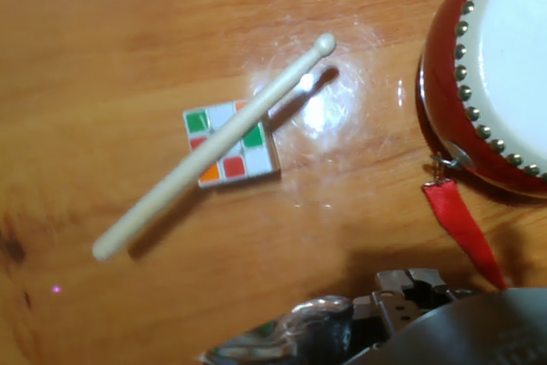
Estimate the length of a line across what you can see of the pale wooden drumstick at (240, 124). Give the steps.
Actual size ≈ 22.4 cm
Endpoints: (96, 256), (334, 39)
Size in the image = √((334 - 96)² + (256 - 39)²) = 322 px
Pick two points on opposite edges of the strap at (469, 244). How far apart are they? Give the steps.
Actual size ≈ 9.1 cm
Endpoints: (436, 183), (489, 280)
Size in the image = √((489 - 436)² + (280 - 183)²) = 111 px
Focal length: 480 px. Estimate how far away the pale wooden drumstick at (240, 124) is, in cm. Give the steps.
Depth = focal length × actual size / size in the image = 480 × 22.4 / 322 = 33.4 cm
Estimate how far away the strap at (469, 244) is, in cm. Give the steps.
Depth = focal length × actual size / size in the image = 480 × 9.1 / 111 = 39.4 cm
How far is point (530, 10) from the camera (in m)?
0.29
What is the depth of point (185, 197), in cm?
40.9
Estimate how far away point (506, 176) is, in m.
0.32
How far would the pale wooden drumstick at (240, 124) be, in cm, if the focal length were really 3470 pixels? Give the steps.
Depth = focal length × actual size / size in the image = 3470 × 22.4 / 322 = 241.4 cm
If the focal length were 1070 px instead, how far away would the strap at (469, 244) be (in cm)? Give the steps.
Depth = focal length × actual size / size in the image = 1070 × 9.1 / 111 = 87.7 cm
